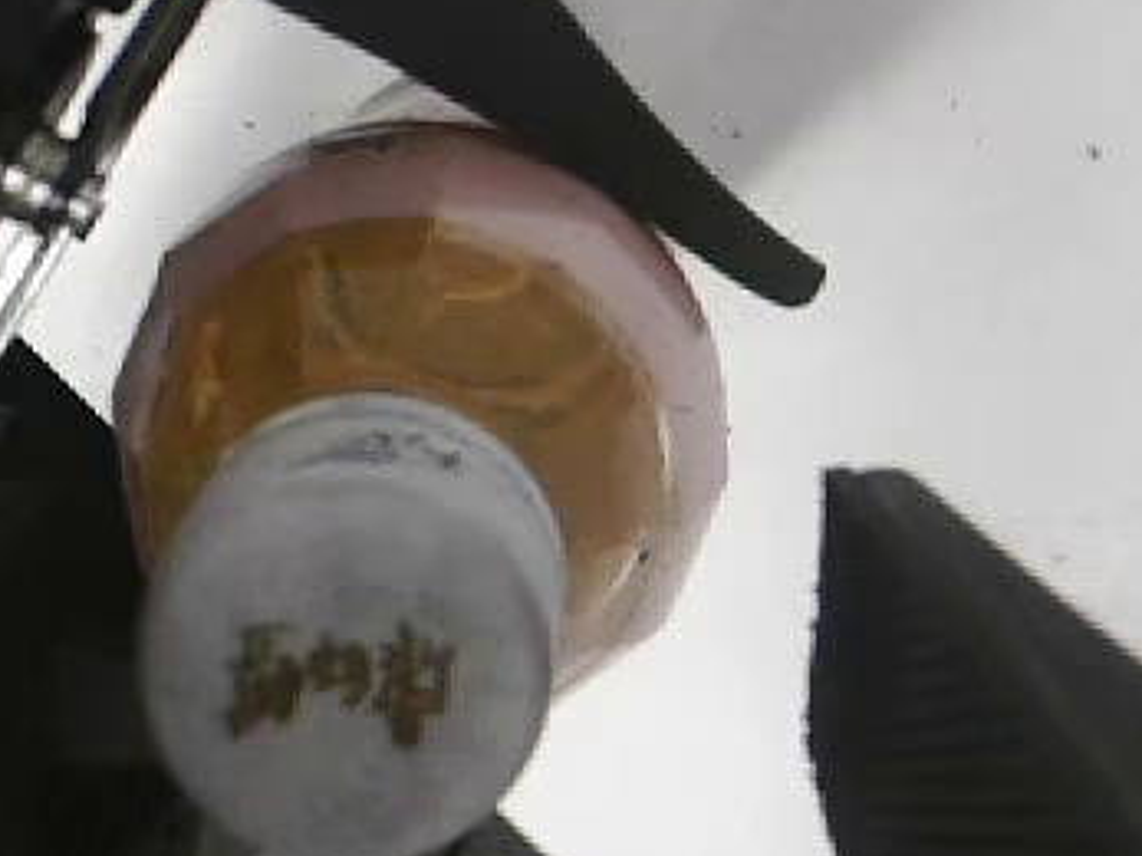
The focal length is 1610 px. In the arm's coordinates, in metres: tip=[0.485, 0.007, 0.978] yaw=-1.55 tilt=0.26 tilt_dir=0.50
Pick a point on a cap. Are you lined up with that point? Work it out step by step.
Cap: pixel (353, 669)
Where the gripper would land: (437, 600)
Error right in the picture ≈ -0.005 m
Error up in the picture ≈ 0.000 m
Picture right, in the arm's axes = (cos(yaw), sin(yaw)) = (cos(-1.55), sin(-1.55)) = (0.021, -1.000)
Picture up, in the arm's axes = (-sin(yaw), cos(yaw)) = (1.000, 0.021)
Move = error right · picture right + error up · picture up = -0.005 · (0.021, -1.000) + 0.000 · (1.000, 0.021) = (0.000, 0.005) m
Target = tip + move = (0.485, 0.007) + (0.000, 0.005) = (0.485, 0.012) m
Length of the move = √(0.000² + 0.005²) = 0.005 m
Lined up (within 0.02 m)? 0.005 < 0.02, so yes
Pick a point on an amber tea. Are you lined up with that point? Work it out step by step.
Amber tea: pixel (445, 327)
Where the gripper would land: (437, 600)
Error right in the picture ≈ -0.002 m
Error up in the picture ≈ 0.015 m
Picture right, in the arm's axes = (cos(yaw), sin(yaw)) = (cos(-1.55), sin(-1.55)) = (0.021, -1.000)
Picture up, in the arm's axes = (-sin(yaw), cos(yaw)) = (1.000, 0.021)
Move = error right · picture right + error up · picture up = -0.002 · (0.021, -1.000) + 0.015 · (1.000, 0.021) = (0.015, 0.002) m
Target = tip + move = (0.485, 0.007) + (0.015, 0.002) = (0.500, 0.009) m
Length of the move = √(0.015² + 0.002²) = 0.015 m
Lined up (within 0.02 m)? 0.015 < 0.02, so yes
